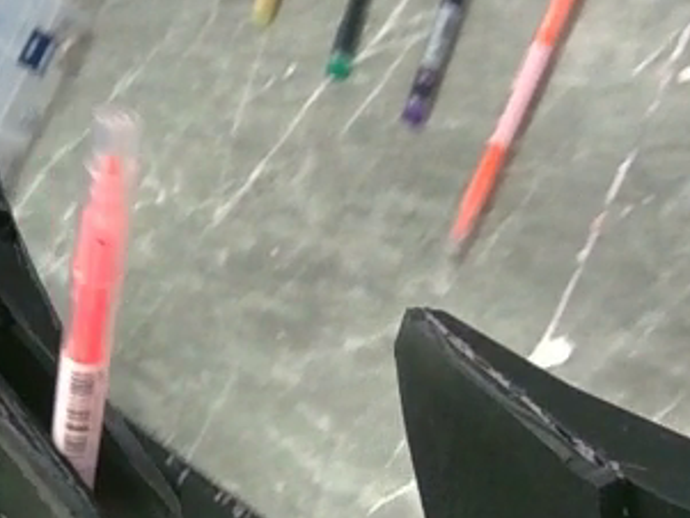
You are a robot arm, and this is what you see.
Question: What's farther from the viewpoint: pixel column 322, row 351 or pixel column 200, row 35?
Answer: Of pixel column 322, row 351 and pixel column 200, row 35, the more remote from the camera is pixel column 200, row 35.

Question: which is nearer, pixel column 553, row 457 or pixel column 283, row 241
Answer: In this photo, of pixel column 553, row 457 and pixel column 283, row 241, the one closer to the camera is pixel column 553, row 457.

Question: the depth at pixel column 379, row 145?
Answer: The estimated depth of pixel column 379, row 145 from the camera is 50.0 cm.

Question: What's the z-distance of pixel column 450, row 367 from the camera?
Answer: From where the picture was taken, pixel column 450, row 367 is about 12.6 cm away.

Question: Give the 3D distance separating pixel column 553, row 457 and pixel column 322, row 351.
Answer: Pixel column 553, row 457 and pixel column 322, row 351 are 39.3 cm apart.

Question: Distance from pixel column 370, row 331 to pixel column 200, row 35?
Answer: The vector from pixel column 200, row 35 to pixel column 370, row 331 has a length of 22.3 cm.

